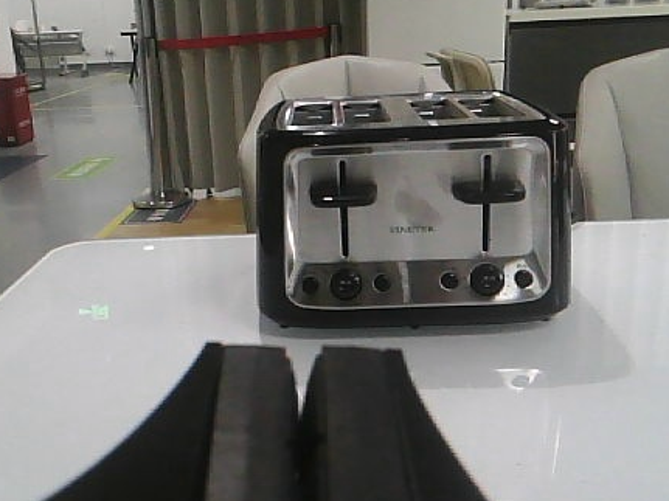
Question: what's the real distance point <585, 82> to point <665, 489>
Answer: about 1.098 m

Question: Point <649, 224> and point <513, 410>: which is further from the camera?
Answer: point <649, 224>

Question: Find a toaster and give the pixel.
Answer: <415, 207>

